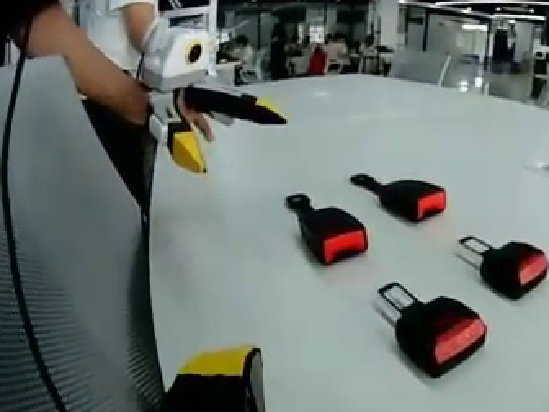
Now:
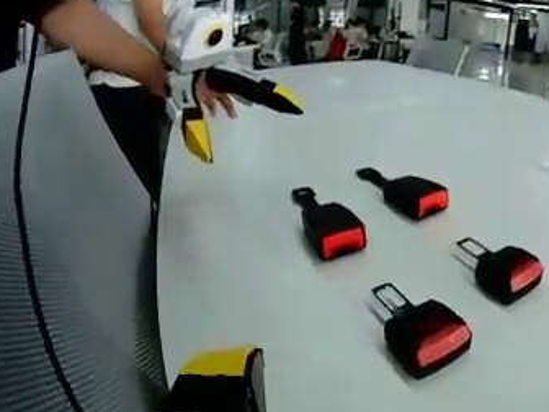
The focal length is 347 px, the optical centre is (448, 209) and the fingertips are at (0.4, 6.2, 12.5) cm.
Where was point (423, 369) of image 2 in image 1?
[440, 366]
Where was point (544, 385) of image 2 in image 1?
out of view
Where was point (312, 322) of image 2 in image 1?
[318, 326]
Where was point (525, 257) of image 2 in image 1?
[530, 251]
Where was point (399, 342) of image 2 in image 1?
[411, 341]
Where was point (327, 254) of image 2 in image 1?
[328, 257]
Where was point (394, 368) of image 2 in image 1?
[408, 367]
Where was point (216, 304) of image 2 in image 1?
[213, 313]
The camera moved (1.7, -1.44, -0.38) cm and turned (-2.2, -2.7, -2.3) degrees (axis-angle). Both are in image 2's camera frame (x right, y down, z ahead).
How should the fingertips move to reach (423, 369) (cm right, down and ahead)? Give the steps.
Match in image 1: (440, 366)
Lens distortion: noticeable, but triangulation still works here
Corrected for the turn = (440, 366) rotated by (2.2, 2.7, 2.3) degrees = (450, 350)
Disparity in x = 450 - 423 = 27 px
Pixels from centre = 450 - 448 = 2 px
Depth = (focal length * move right - pixels from centre * move ahead) / disparity = (347 * 1.7 - 2 * (-0.38)) / 27 = (589.9 - (-0.76)) / 27 = 590.66 / 27 = 21.9 cm
Right of the camera ≈ -1.7 cm
Down from the camera ≈ 11.0 cm
Offset = (right, down, depth) - fingertips = (-1.7, 11.0, 21.9) - (0.4, 6.2, 12.5) = (-2.1, 4.8, 9.4) cm
Between the fingers? no
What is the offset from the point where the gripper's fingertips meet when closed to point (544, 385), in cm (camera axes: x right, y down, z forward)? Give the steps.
Match in image 1: out of view, so can't triangulate
Estimated depth ≈ 22.4 cm
Right of the camera ≈ 7.1 cm
Down from the camera ≈ 12.8 cm
Offset = (right, down, depth) - fingertips = (7.1, 12.8, 22.4) - (0.4, 6.2, 12.5) = (6.7, 6.6, 9.9) cm
Between the fingers? no
